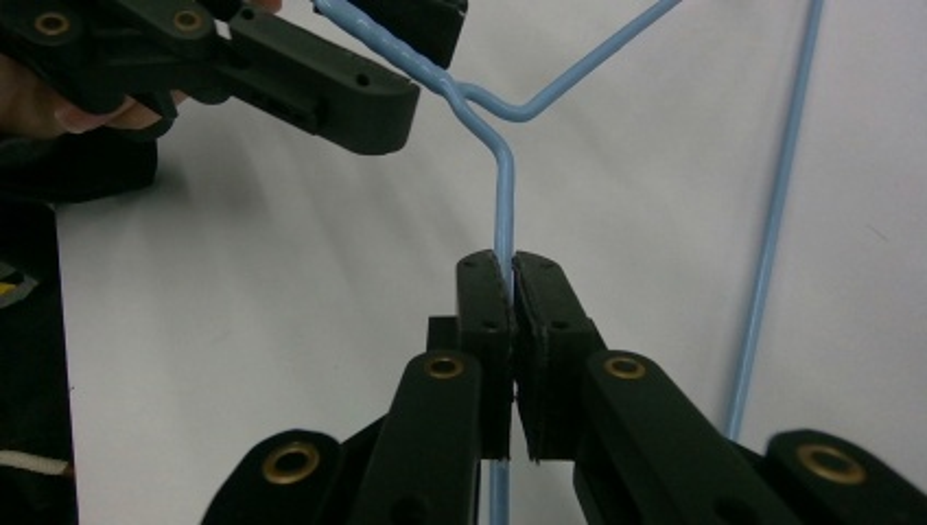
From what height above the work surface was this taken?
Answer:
16.3cm
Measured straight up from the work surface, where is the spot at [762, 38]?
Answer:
0.0cm
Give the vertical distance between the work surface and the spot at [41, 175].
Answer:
2.7cm
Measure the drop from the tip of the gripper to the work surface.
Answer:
5.9cm
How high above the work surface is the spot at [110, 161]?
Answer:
1.9cm
